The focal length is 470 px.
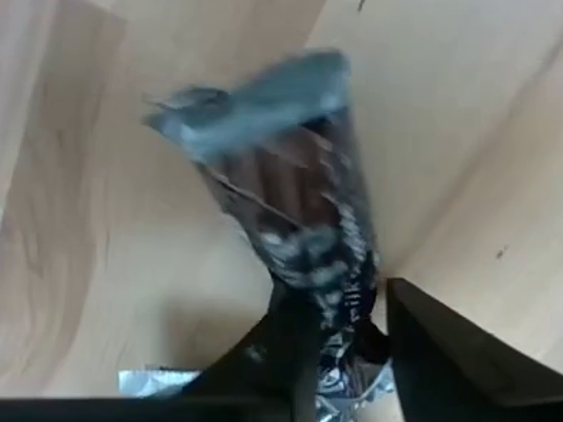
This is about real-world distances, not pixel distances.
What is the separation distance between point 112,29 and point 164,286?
0.056 metres

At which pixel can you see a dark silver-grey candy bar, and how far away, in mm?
[290,197], 86 mm

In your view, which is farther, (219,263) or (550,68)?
(219,263)

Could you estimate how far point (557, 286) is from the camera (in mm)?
108

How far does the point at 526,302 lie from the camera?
0.110 m

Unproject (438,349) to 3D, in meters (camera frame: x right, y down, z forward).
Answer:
(0.025, 0.022, 0.073)

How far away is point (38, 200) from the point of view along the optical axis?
106 mm

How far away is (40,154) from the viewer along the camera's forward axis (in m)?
0.102

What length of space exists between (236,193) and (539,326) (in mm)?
84

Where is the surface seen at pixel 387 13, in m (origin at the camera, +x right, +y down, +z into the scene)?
(0.020, -0.037, 0.088)

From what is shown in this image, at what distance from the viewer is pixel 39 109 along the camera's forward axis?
98 mm

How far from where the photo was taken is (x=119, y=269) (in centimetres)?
11.1

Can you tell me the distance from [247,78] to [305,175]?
2.4 cm

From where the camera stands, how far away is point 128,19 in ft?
0.298

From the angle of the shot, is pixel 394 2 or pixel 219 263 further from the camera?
pixel 219 263

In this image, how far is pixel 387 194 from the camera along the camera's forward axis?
0.332ft

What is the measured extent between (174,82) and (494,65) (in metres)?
0.063
